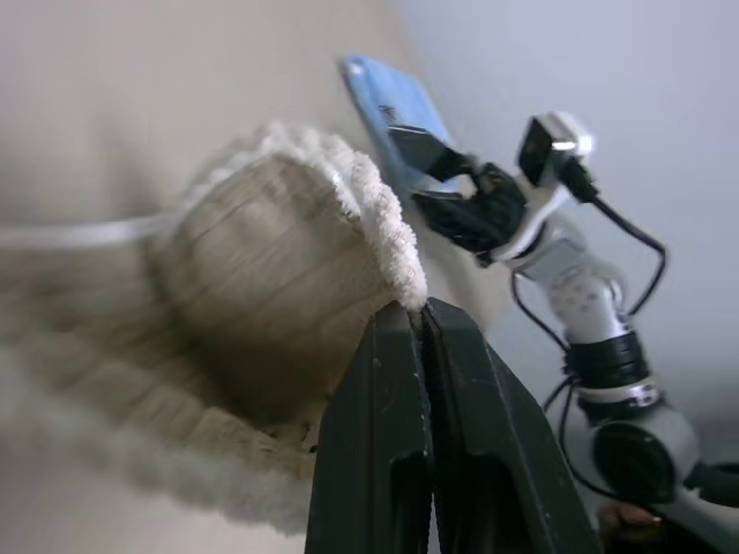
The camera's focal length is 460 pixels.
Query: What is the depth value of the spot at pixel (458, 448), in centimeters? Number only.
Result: 6.0
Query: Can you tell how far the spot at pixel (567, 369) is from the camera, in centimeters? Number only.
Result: 40.2
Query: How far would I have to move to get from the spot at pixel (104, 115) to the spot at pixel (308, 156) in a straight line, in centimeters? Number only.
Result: 15.4
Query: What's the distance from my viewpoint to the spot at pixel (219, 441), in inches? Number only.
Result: 3.6
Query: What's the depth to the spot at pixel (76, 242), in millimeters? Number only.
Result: 173
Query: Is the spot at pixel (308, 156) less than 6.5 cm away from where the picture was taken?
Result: No.
